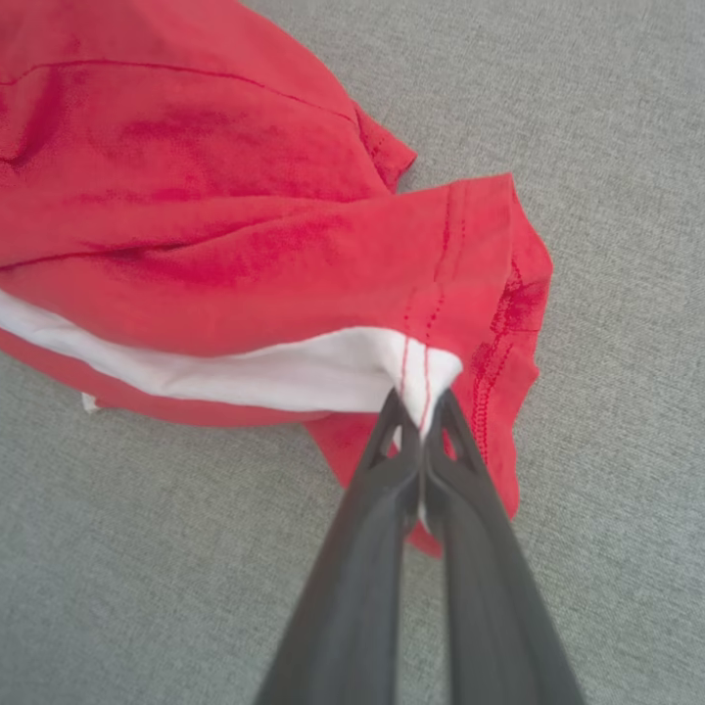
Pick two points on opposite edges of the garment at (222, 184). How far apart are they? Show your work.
True size ≈ 14.5 cm
Edges: (100, 403), (300, 46)
Apparent size = √((300 - 100)² + (403 - 46)²) = 409 px
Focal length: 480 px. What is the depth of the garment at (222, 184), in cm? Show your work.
Distance = focal length × true size / apparent size = 480 × 14.5 / 409 = 17.0 cm
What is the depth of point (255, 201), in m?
0.155
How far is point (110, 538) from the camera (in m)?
0.170
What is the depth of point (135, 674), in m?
0.165
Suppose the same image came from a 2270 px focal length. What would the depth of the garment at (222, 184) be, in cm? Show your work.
Distance = focal length × true size / apparent size = 2270 × 14.5 / 409 = 80.5 cm
